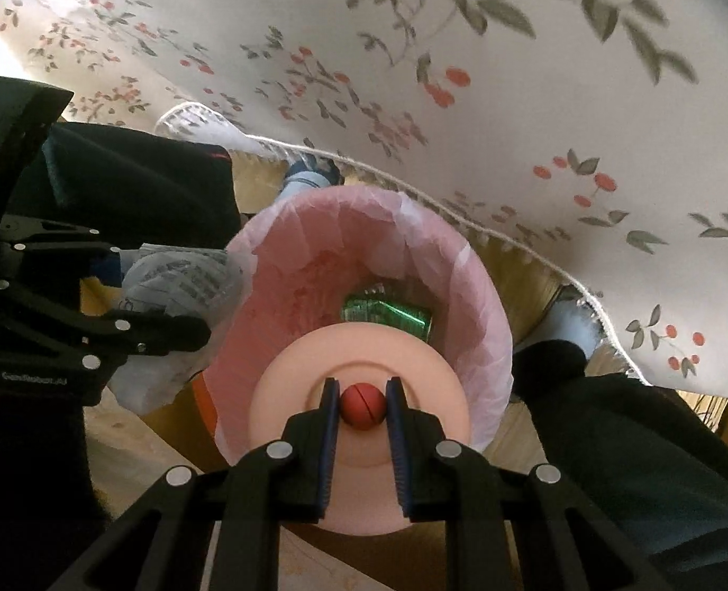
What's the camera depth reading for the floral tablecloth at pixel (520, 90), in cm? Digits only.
9.4
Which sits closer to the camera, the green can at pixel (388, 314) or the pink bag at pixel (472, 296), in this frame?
pink bag
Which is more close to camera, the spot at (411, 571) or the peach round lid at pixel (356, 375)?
peach round lid at pixel (356, 375)
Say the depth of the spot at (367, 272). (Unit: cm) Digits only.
46.1
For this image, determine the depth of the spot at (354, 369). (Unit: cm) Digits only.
13.5
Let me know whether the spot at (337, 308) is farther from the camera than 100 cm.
No.
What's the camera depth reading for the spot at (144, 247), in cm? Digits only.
15.2
